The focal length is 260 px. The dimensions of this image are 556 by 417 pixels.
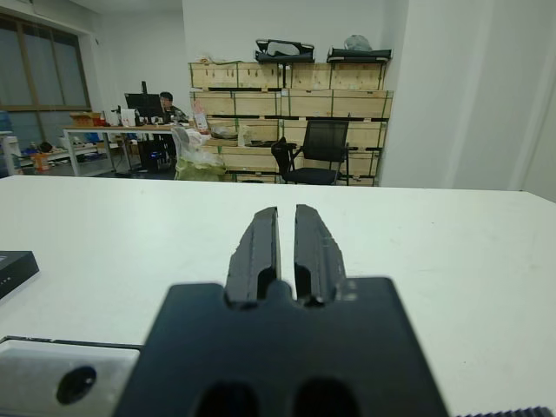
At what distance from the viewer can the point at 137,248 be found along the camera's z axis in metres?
0.34

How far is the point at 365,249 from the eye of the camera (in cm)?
33.7

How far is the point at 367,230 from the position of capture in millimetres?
394

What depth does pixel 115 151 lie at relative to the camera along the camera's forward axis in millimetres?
3818

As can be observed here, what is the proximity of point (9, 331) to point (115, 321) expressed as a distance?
0.275 feet

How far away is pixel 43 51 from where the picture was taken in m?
3.61

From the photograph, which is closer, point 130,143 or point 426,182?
point 426,182

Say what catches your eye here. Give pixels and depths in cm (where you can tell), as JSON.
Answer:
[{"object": "black office chair", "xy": [316, 151], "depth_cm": 237.8}, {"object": "person", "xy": [168, 103], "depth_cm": 355.8}, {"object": "white wall", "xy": [452, 88], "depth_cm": 218.5}, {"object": "window", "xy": [43, 78]}, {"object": "desk", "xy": [95, 129], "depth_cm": 294.5}]

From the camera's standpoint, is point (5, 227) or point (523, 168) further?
point (523, 168)

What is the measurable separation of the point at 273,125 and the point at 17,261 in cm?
267.5

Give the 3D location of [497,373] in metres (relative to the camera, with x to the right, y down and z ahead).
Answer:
(0.144, 0.103, 0.173)

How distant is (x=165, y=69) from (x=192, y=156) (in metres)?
2.38

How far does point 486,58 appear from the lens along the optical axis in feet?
6.77

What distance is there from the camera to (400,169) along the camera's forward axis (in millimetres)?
2487

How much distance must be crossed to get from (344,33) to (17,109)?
4.34m

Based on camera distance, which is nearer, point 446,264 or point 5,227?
point 446,264

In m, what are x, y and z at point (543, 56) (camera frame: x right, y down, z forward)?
(2.074, -1.353, 1.974)

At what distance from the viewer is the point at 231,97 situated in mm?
2727
